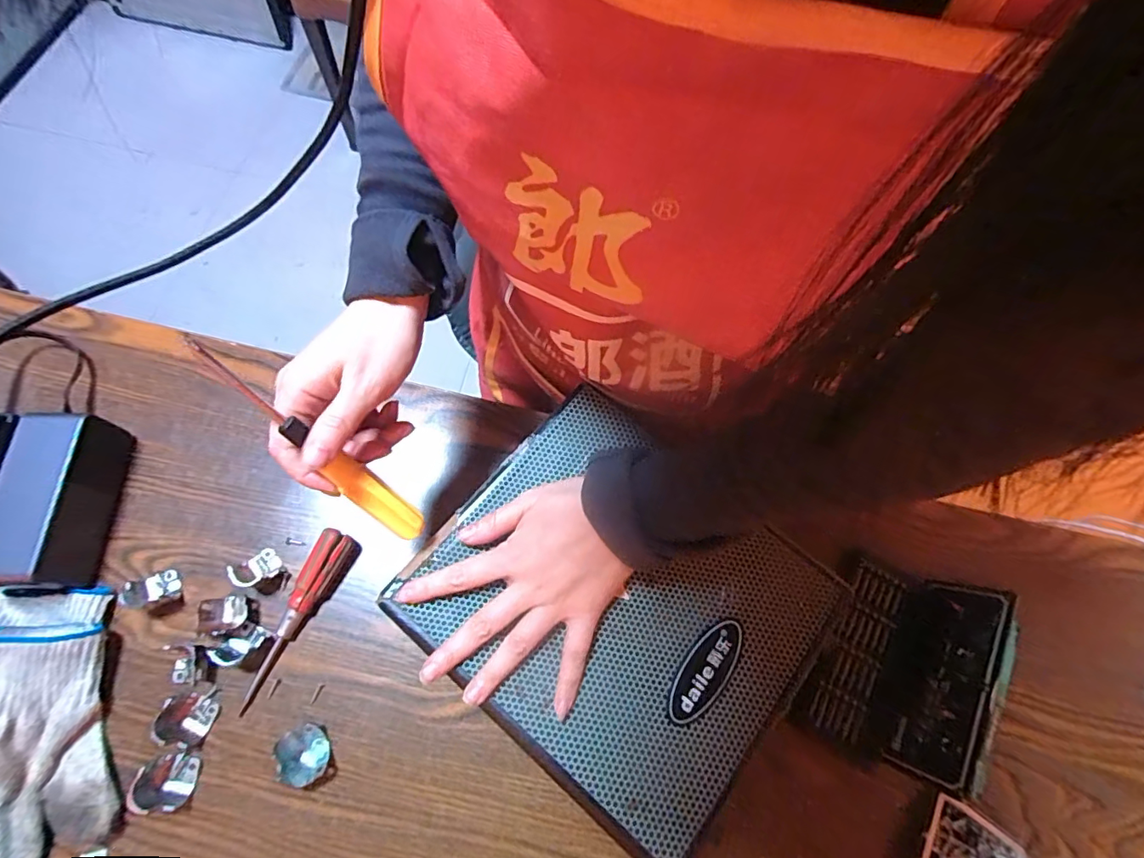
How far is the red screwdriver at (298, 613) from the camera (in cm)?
38.9
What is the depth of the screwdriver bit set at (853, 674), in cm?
40.7
